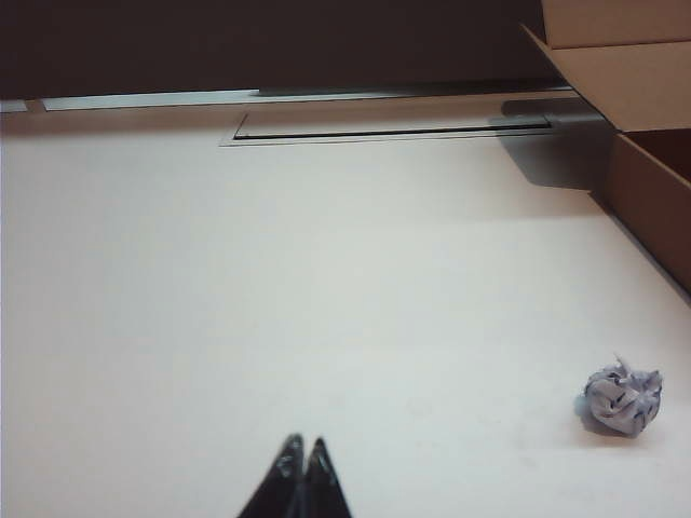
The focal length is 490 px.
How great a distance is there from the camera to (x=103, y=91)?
68.2 cm

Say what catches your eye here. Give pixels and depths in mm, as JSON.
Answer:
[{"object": "paper ball", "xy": [623, 399], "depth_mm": 233}, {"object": "box", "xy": [648, 205], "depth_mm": 358}]

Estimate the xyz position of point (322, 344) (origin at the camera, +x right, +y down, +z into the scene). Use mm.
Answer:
(-20, 52, 300)

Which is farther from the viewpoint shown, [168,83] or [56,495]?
[168,83]

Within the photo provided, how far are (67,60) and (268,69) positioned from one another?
269 mm

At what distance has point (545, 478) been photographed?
0.223 metres

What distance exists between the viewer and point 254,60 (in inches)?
25.64

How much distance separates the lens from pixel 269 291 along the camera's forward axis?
1.135ft

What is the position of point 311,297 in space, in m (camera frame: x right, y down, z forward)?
(-0.030, 0.026, 0.339)

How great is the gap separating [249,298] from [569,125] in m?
0.435

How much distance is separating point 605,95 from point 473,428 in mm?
346

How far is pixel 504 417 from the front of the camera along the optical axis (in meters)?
0.252

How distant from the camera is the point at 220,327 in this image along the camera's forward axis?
31.9 centimetres

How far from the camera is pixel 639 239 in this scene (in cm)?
37.3

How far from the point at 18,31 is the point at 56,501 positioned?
65.3 centimetres

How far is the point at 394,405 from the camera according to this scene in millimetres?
261

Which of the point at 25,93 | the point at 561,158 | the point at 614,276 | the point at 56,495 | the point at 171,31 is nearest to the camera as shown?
the point at 56,495

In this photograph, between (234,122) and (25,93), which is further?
(25,93)
